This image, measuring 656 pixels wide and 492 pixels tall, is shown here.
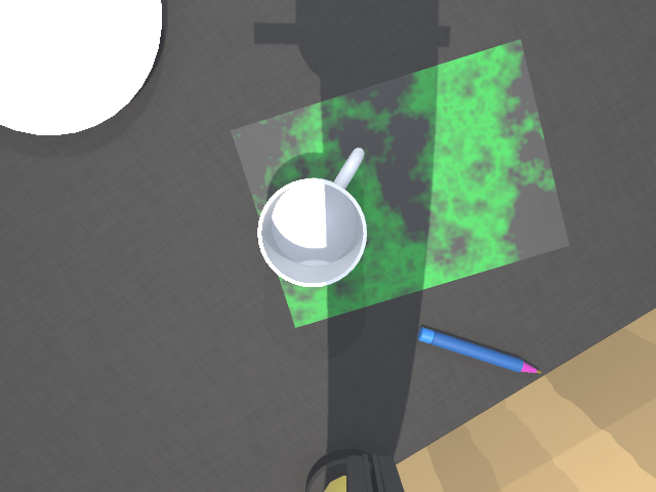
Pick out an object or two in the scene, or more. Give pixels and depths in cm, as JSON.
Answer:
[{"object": "marker", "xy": [475, 351], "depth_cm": 47.8}, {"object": "mug", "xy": [314, 229], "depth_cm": 46.8}, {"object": "plate", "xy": [73, 60], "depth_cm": 44.3}]

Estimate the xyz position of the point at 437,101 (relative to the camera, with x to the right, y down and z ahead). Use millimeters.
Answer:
(102, -135, 455)

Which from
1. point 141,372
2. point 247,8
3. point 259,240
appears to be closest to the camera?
point 259,240

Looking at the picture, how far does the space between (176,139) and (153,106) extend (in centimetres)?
3.7

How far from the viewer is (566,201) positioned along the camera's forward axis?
1.544 feet

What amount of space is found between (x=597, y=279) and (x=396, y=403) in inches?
9.30

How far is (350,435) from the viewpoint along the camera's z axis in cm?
50.4

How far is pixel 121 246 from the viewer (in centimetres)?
47.2

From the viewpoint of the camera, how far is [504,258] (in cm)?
47.8

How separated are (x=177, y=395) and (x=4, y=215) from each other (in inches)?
9.53

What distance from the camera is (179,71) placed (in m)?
0.449

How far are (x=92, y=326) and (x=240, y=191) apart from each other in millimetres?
201

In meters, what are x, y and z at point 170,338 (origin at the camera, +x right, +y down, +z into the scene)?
(-0.158, 0.093, 0.486)

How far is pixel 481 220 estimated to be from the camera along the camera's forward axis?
1.549 ft

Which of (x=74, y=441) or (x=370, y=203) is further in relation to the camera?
(x=74, y=441)

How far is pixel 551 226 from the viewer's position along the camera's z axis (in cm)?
47.4

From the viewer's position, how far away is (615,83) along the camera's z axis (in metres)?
0.455

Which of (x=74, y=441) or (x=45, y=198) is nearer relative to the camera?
(x=45, y=198)
